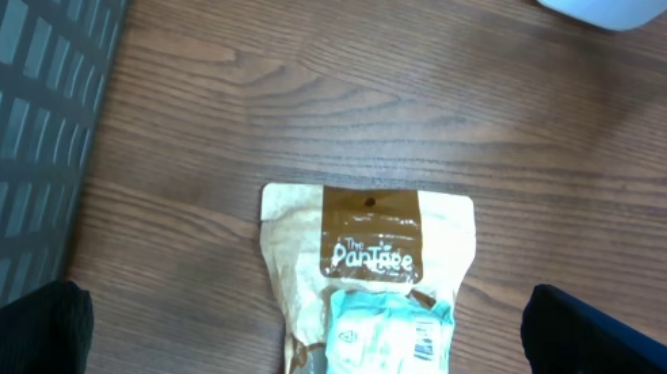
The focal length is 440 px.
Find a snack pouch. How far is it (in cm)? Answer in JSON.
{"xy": [368, 251], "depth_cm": 29.6}
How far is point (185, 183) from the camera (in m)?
0.330
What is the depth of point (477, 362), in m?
0.328
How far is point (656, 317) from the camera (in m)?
0.339
